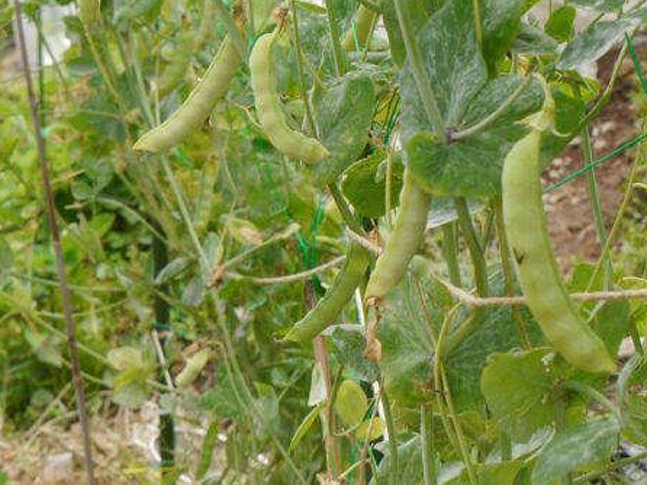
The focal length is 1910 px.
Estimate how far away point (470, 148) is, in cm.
67.7
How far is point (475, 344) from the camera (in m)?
0.76
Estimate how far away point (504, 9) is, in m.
0.68
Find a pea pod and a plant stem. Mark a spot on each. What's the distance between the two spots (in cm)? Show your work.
Pea pod: at (543, 257), depth ≈ 63.6 cm
Plant stem: at (405, 18), depth ≈ 64.5 cm
Offset across the image ≈ 9.2 cm
Depth offset = 64.5 - 63.6 = 0.9 cm
Total distance = sqrt(offset across the image^2 + depth offset^2) = sqrt(9.2^2 + 0.9^2) = 9.2 cm
